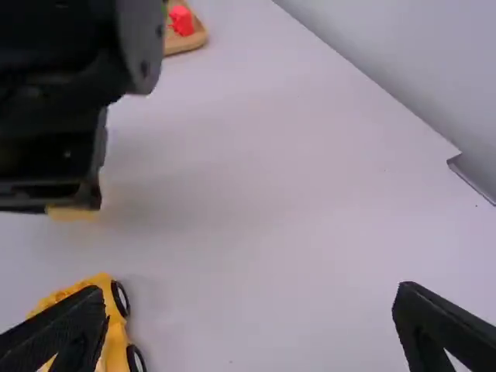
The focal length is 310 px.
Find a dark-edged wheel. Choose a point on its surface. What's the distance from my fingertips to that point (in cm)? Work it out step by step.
Where the fingertips would meet: at (251, 301), depth ≈ 9.5 cm
Dark-edged wheel: at (121, 298), depth ≈ 21.7 cm
Forward = object depth − fingertip depth = 21.7 − 9.5 = 12.2 cm
Right of the fingertips ≈ -9.2 cm
Down from the fingertips ≈ 4.4 cm
Distance = √(forward² + right² + down²) = √(12.2² + (-9.2)² + 4.4²) = 15.9 cm
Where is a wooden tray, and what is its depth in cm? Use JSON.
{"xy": [176, 44], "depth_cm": 44.4}
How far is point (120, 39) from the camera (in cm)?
9.1
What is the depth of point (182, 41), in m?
0.463
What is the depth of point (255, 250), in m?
0.260
